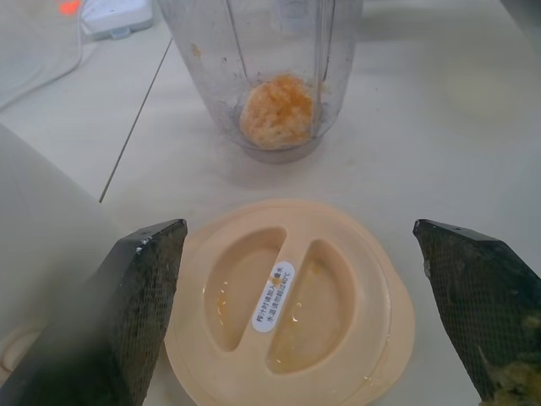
Give the depth of the point at column 363, row 249 relative to the camera.
Answer:
roughly 0.184 meters
So how far away from us is the point at column 239, row 315 in this picture?
Answer:
roughly 0.175 meters
Calculate the distance from the cream lid at column 287, row 297 to the point at column 152, row 41.
Answer:
roughly 0.373 meters
What's the distance from my viewpoint to the cream lid at column 287, row 297?
Answer:
roughly 0.166 meters
Find the depth of the point at column 468, row 255.
Answer:
roughly 0.073 meters
If I drew a straight line from the point at column 181, row 372 to the point at column 363, row 292, how long would it be?
Answer:
roughly 0.096 meters
What's the spatial distance between the point at column 239, row 315 and the point at column 22, row 333?
Answer:
roughly 0.093 meters
